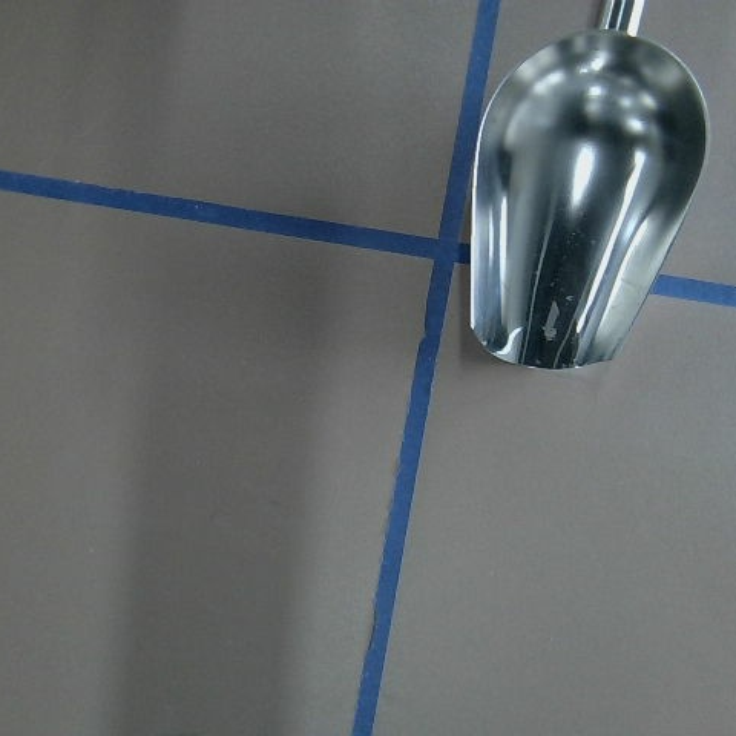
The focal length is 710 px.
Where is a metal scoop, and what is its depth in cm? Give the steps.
Pixel: (586, 201)
Endpoints: (478, 145), (681, 224)
Span in pixels = √((681 - 478)² + (224 - 145)²) = 218 px
Real span ≈ 9.4 cm
Depth = focal length · real span / span in pixels = 710 · 9.4 / 218 = 30.6 cm
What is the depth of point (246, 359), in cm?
35.6
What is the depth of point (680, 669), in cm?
34.9
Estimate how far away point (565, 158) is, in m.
0.306
